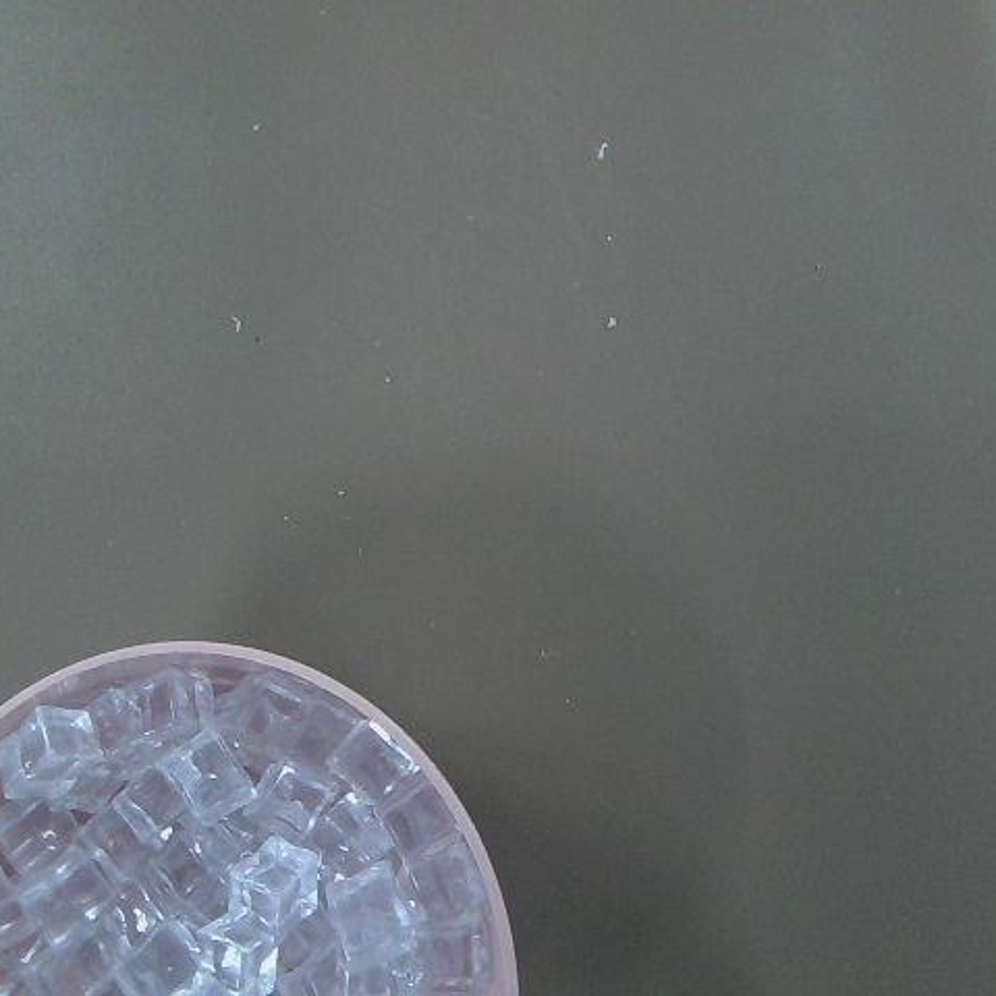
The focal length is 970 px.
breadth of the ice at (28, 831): 2.3 centimeters
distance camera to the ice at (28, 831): 31.9 centimeters
